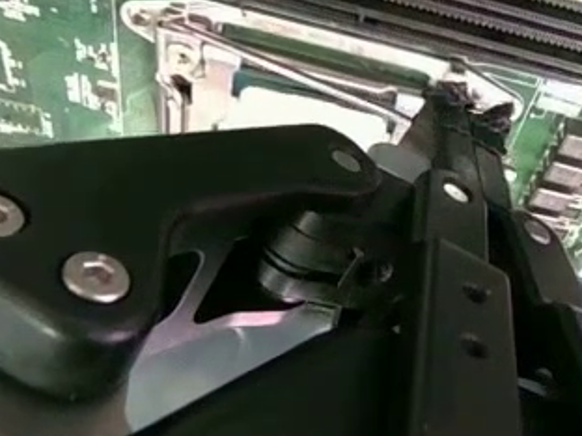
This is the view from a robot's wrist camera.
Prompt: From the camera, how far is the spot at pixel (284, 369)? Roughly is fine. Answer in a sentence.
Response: The depth of the spot at pixel (284, 369) is 78 millimeters.

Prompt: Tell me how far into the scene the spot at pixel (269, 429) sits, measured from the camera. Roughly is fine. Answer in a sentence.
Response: Seen from the camera, the spot at pixel (269, 429) lies at a depth of 71 millimeters.

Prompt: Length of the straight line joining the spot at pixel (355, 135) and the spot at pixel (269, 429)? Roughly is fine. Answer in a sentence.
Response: Between the spot at pixel (355, 135) and the spot at pixel (269, 429), the distance is 129 millimeters.

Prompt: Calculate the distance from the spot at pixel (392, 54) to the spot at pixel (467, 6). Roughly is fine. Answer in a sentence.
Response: The direct distance between the spot at pixel (392, 54) and the spot at pixel (467, 6) works out to 24 millimeters.

